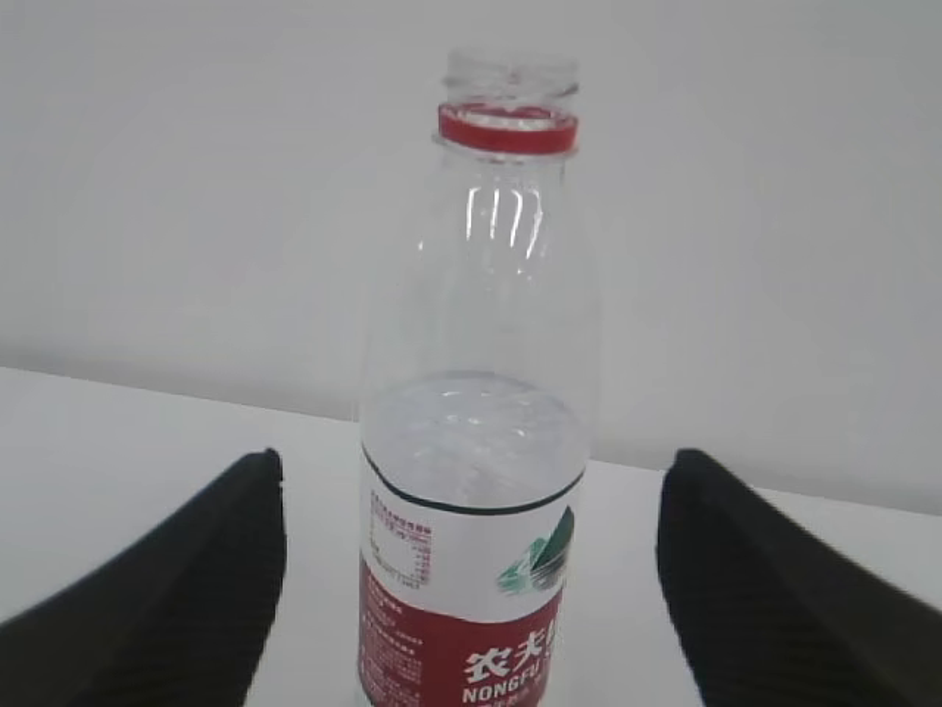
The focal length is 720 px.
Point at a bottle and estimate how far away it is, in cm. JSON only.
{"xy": [479, 396], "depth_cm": 17.6}
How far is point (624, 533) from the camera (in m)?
0.347
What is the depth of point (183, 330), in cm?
42.3
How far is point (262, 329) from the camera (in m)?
0.416
